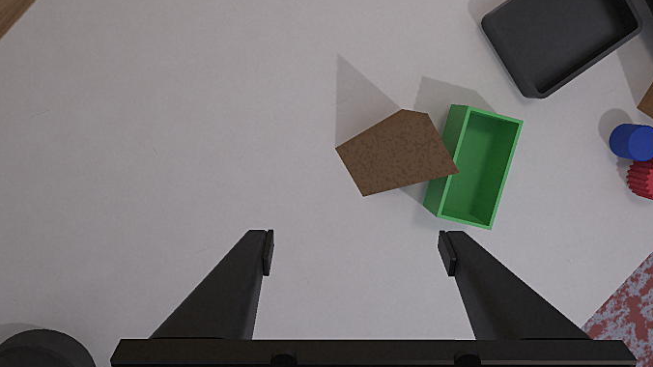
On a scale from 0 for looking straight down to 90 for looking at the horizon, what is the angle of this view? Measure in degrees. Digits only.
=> 13
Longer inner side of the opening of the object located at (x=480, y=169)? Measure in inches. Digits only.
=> 3.4
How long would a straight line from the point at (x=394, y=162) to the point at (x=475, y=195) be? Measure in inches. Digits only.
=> 3.7
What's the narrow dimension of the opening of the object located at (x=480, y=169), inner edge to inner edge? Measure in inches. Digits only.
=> 1.6
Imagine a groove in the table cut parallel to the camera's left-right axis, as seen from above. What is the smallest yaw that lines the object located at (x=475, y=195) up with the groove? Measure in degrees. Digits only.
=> 75
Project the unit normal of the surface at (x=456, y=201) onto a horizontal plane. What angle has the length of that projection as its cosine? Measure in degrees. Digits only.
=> 90
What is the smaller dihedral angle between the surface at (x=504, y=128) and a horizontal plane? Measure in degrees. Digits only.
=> 90
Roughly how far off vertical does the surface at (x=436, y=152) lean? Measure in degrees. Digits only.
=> 42
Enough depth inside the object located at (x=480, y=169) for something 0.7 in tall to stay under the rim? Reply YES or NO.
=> YES
